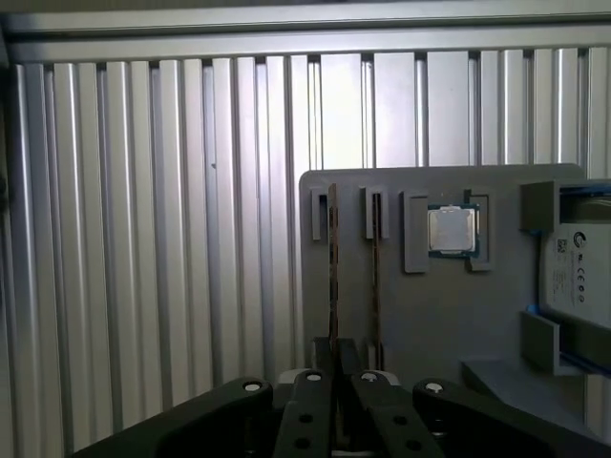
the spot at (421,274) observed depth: 0.27 m
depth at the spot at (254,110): 0.28 m
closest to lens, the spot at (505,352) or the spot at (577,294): the spot at (577,294)
